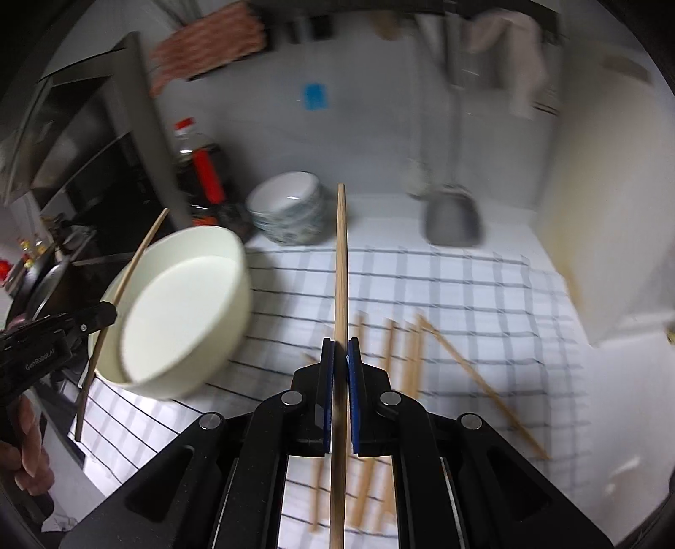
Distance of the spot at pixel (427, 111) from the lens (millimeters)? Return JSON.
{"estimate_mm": 314}
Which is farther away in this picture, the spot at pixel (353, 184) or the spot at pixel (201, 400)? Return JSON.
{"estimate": "spot at pixel (353, 184)"}
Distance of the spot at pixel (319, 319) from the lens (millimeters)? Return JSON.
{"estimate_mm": 332}
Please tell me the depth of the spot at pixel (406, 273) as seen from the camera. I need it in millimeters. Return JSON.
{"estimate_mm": 351}
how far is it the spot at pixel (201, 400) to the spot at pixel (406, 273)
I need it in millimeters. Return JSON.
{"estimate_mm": 318}
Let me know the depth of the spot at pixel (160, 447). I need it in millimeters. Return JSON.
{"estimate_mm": 219}
